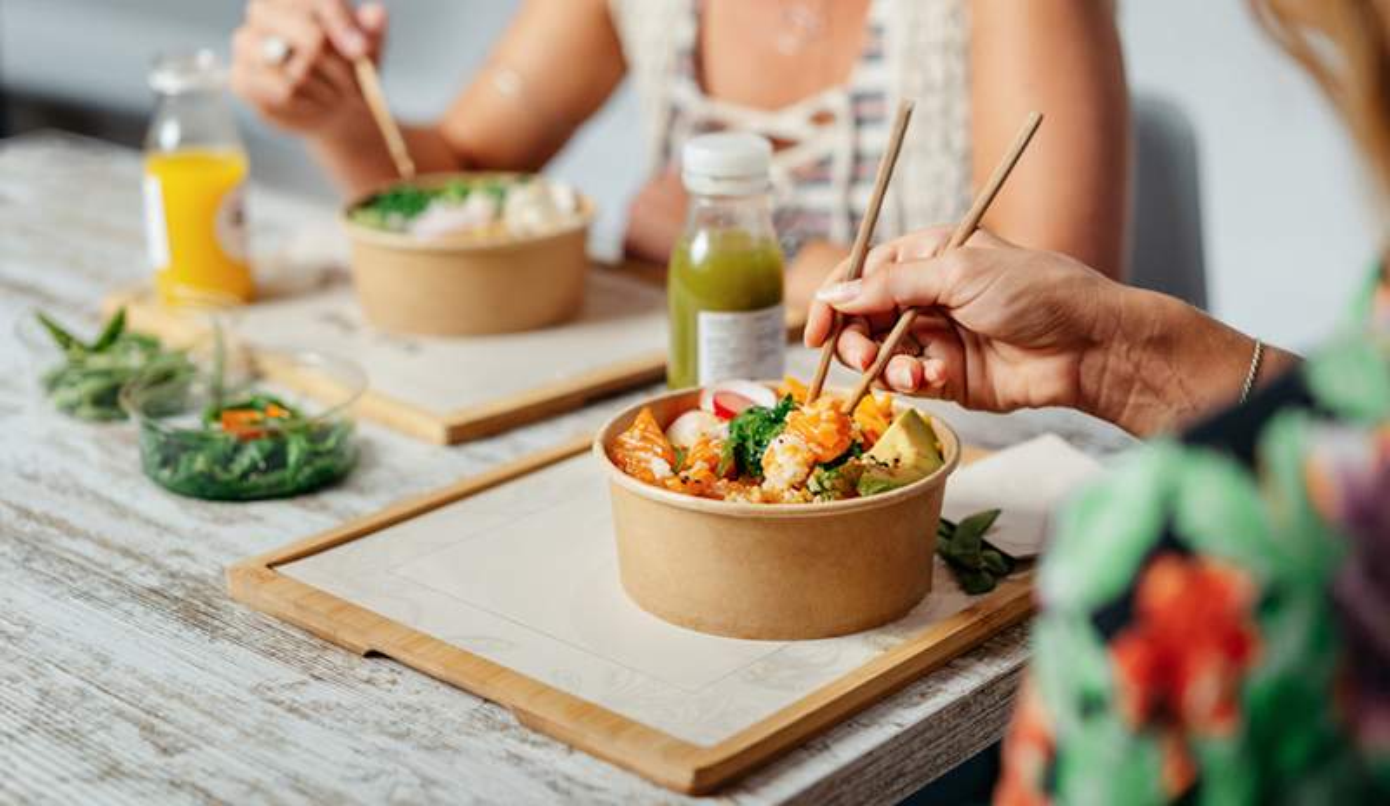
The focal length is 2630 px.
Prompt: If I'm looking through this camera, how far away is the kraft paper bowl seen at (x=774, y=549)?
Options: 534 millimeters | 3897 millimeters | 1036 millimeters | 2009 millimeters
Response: 1036 millimeters

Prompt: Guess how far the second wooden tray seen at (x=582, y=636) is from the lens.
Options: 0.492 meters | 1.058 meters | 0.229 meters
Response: 1.058 meters

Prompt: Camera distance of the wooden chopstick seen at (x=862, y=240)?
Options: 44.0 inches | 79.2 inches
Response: 44.0 inches

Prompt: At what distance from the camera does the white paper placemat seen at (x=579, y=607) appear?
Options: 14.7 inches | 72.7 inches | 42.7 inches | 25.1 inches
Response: 42.7 inches

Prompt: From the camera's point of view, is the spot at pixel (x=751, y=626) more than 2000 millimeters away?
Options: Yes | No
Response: No

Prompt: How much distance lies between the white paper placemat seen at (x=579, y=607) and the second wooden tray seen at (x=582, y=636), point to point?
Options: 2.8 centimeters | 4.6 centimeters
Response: 2.8 centimeters

